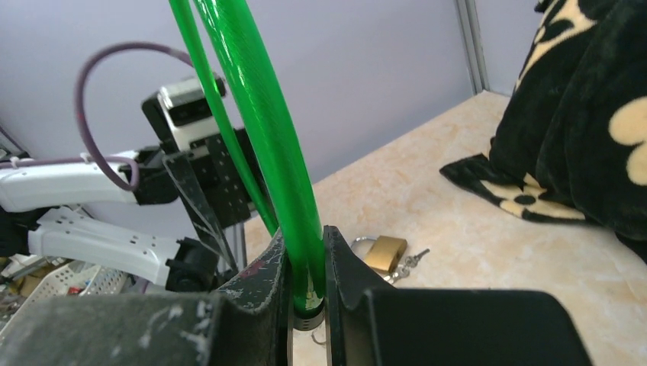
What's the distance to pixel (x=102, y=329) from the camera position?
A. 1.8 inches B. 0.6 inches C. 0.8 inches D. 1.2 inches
D
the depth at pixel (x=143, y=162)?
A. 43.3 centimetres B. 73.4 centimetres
A
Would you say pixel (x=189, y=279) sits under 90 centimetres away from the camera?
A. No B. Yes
B
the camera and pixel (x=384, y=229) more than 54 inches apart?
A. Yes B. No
B
